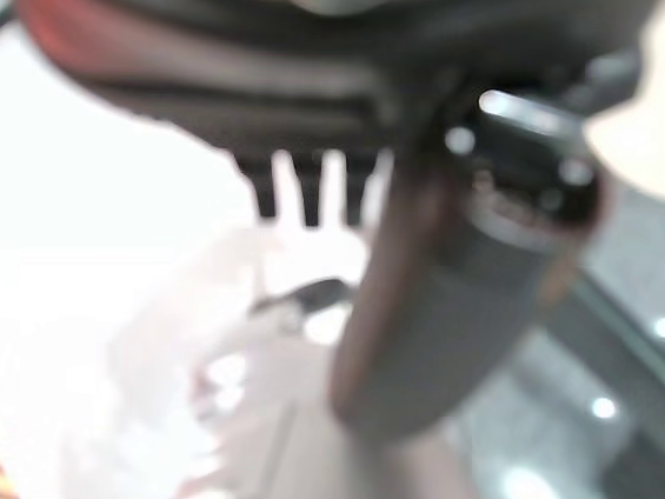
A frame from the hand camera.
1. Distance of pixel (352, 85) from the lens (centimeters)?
4.9
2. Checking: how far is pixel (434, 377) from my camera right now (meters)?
0.074
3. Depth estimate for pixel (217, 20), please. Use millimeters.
42
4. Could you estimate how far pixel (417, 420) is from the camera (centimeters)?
8.7
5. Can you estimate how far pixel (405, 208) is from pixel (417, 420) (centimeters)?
5.6
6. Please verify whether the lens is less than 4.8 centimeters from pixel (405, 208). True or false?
false
